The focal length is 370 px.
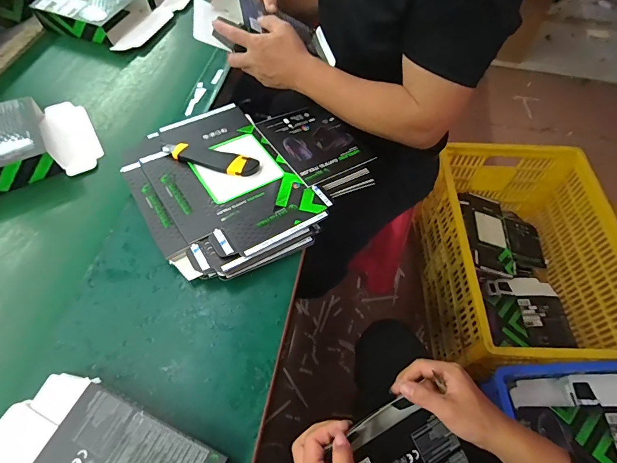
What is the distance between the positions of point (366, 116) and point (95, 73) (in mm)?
605

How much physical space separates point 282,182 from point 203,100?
11.16 inches

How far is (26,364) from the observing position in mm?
497

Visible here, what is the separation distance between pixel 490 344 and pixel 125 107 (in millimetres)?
951

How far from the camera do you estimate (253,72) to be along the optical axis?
677 millimetres

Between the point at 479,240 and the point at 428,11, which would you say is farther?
the point at 479,240

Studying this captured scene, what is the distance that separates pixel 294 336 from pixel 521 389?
71.7cm

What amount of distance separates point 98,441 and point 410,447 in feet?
1.16

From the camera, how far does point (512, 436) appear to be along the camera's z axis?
1.340 feet

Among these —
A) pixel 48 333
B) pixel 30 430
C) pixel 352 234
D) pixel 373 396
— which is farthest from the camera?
pixel 352 234

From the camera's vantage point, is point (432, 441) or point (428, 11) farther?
point (428, 11)

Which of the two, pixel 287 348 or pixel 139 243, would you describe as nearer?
pixel 139 243

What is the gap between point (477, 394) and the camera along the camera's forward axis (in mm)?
431

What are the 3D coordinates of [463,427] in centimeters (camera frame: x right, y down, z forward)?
(18.0, 22.7, 41.4)

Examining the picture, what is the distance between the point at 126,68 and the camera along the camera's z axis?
821 mm

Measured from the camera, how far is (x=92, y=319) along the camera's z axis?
20.53 inches

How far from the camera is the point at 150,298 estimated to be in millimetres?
534

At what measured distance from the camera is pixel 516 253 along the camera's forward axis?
134.4 cm

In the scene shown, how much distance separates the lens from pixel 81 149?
0.69 meters

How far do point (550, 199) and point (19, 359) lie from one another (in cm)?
156.4

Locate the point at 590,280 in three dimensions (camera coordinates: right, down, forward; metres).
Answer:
(0.892, 0.154, 1.103)

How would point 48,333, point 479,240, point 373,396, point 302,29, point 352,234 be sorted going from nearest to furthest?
point 48,333 → point 373,396 → point 302,29 → point 352,234 → point 479,240

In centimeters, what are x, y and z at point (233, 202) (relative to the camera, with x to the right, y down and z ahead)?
(-11.6, -4.5, 58.4)
